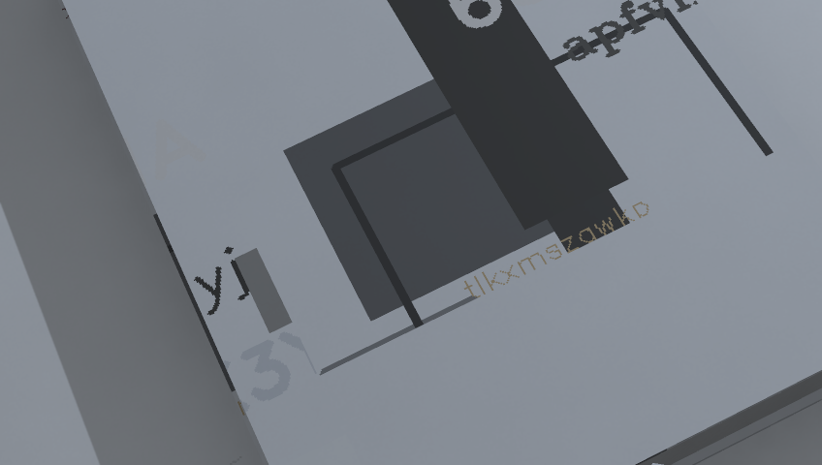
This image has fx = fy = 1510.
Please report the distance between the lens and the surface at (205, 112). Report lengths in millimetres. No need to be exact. Depth: 349 mm.
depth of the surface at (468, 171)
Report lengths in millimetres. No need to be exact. Roughly 331 mm.
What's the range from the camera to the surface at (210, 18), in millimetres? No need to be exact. The depth is 362 mm.
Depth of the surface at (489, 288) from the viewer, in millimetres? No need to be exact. Somewhere near 317 mm.
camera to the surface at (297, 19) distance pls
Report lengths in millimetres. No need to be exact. The depth is 358 mm.
